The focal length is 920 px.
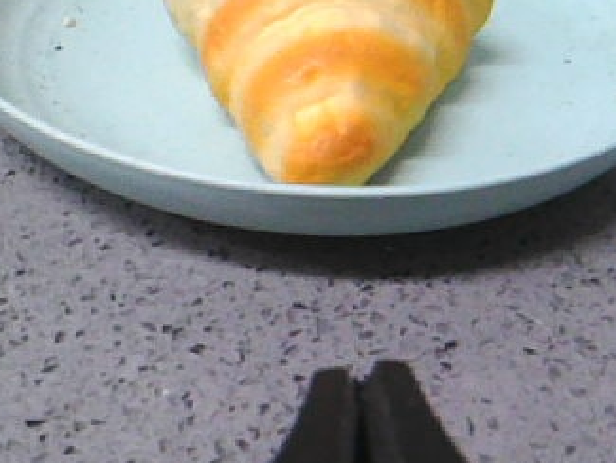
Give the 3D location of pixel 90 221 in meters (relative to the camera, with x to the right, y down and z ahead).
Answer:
(-0.048, -0.002, 0.208)

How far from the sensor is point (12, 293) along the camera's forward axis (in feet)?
0.627

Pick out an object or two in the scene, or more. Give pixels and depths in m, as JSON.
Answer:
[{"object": "bread", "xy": [326, 4], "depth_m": 0.214}, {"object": "mint-green plate", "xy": [592, 71], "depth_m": 0.254}]

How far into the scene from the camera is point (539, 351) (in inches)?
7.18

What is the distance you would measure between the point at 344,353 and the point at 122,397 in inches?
1.64

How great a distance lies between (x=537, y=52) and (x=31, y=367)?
0.165 meters

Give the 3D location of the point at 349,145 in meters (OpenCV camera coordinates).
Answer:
(0.009, -0.019, 0.204)

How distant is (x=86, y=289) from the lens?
19.2 centimetres

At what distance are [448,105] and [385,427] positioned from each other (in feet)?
0.524

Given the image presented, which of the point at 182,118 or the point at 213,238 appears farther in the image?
the point at 182,118

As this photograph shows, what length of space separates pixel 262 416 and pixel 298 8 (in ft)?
0.318

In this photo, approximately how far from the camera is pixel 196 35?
233mm

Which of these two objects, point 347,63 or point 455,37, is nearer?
point 347,63

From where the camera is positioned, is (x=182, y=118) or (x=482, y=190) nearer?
(x=482, y=190)

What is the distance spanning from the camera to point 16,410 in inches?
6.67

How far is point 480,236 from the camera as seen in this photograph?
208 millimetres

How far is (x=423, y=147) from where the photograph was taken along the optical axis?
230 millimetres

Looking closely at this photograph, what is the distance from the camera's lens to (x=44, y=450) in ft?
0.536
